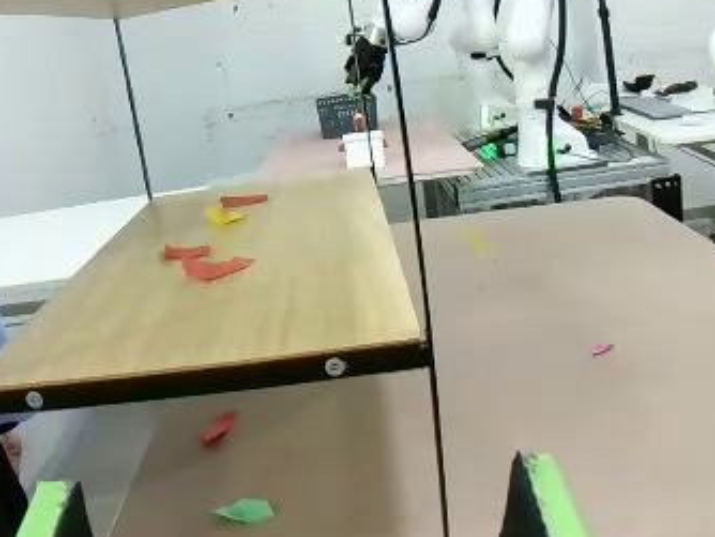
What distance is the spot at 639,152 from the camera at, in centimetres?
208.5 centimetres.
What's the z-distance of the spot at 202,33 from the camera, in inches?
136.1 inches.
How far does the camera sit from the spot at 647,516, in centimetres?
42.0 centimetres.
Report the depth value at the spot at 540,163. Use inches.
79.6 inches.
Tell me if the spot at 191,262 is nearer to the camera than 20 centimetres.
No.
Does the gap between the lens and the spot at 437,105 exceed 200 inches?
No.
